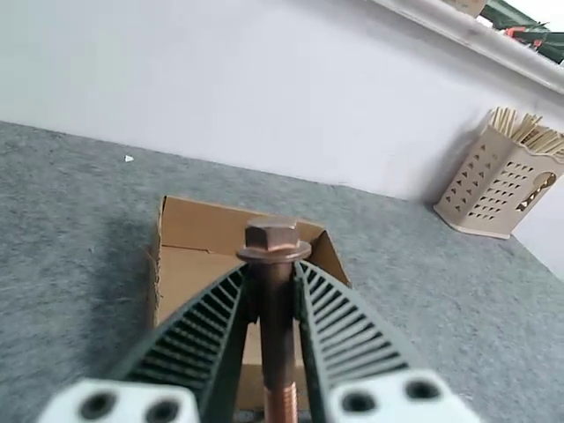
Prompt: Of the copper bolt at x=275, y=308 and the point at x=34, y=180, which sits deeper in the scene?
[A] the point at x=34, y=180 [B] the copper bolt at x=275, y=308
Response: [A] the point at x=34, y=180

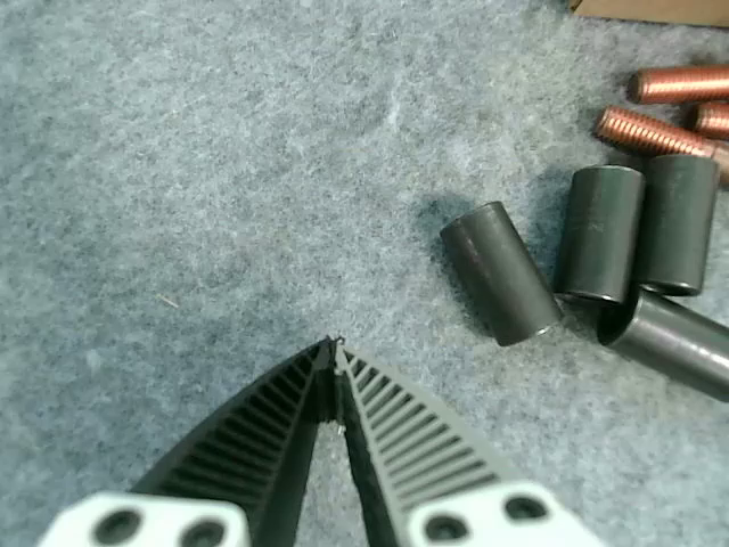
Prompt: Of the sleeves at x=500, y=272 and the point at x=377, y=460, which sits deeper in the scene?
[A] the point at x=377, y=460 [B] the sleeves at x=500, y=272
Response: [B] the sleeves at x=500, y=272

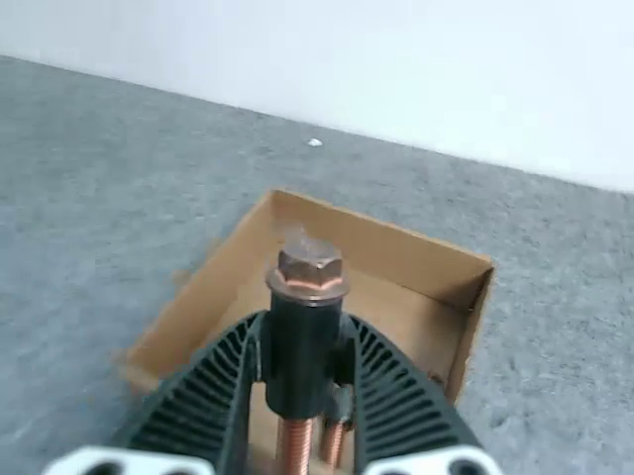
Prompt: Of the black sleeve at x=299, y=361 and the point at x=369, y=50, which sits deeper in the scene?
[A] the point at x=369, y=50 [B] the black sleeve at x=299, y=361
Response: [A] the point at x=369, y=50

